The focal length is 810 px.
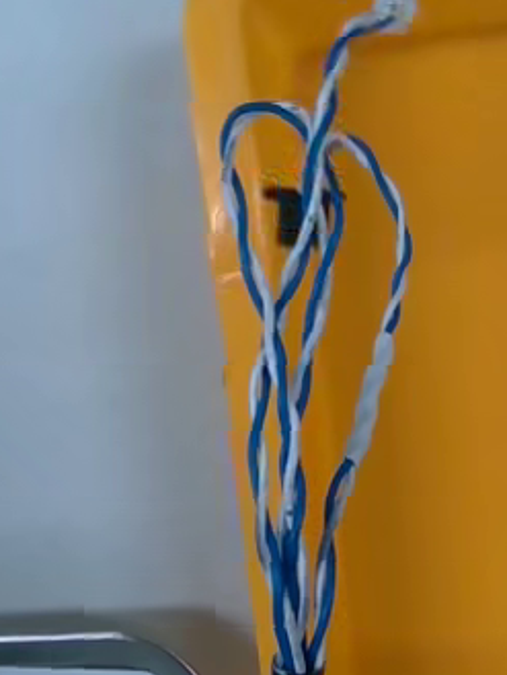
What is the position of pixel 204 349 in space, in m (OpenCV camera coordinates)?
(-0.018, 0.005, 0.302)

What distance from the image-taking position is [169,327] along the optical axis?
304mm

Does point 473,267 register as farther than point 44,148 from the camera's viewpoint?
No

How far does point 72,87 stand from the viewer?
304mm

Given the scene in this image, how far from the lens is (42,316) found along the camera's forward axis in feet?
1.028

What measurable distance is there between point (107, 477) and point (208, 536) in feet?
0.148

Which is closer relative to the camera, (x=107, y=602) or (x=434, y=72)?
(x=434, y=72)

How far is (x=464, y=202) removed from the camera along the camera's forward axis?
0.278 m

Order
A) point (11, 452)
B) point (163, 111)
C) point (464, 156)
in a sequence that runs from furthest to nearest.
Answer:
point (11, 452) → point (163, 111) → point (464, 156)

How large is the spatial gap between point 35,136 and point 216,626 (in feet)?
0.649

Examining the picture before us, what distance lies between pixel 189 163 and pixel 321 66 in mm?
58

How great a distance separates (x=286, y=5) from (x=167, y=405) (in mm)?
146

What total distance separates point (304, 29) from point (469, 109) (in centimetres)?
6.2

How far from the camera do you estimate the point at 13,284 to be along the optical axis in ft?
1.032

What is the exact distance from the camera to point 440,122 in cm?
27.8

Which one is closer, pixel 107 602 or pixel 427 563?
pixel 427 563

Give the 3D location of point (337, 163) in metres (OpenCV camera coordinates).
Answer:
(0.030, -0.061, 0.285)

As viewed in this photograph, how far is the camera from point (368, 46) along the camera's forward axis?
0.282 meters

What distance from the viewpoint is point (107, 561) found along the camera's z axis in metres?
0.316

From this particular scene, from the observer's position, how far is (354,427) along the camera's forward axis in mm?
288

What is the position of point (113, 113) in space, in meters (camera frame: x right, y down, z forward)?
(-0.051, -0.082, 0.302)

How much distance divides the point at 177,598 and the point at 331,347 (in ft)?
0.377

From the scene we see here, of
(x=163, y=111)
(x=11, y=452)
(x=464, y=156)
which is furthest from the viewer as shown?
(x=11, y=452)
